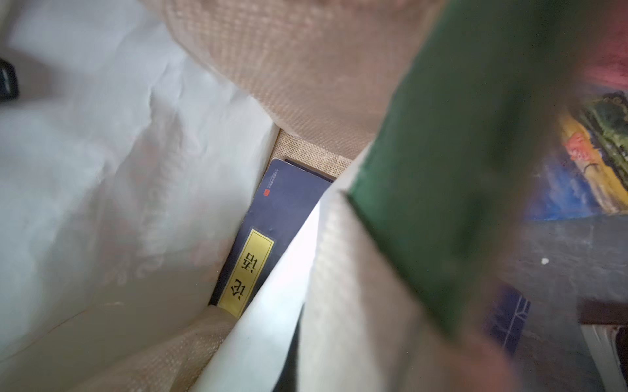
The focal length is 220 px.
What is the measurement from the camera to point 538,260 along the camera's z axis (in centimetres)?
23.9

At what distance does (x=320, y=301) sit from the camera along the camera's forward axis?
0.071 m

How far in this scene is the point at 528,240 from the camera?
248 mm

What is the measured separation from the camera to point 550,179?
26.3 cm

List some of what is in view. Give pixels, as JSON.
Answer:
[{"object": "yellow title label", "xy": [246, 271]}, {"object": "navy book", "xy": [271, 230]}]

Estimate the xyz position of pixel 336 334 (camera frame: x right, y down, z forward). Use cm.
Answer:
(0.7, 3.8, 6.2)

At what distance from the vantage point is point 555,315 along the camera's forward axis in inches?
8.62

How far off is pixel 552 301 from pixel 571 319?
1.8cm

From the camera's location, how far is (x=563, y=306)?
22.1 centimetres

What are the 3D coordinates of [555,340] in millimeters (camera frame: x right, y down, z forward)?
(236, 133, 211)

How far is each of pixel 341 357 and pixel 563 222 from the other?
13.36 inches

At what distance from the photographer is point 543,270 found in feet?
0.771

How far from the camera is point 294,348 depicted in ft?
0.223
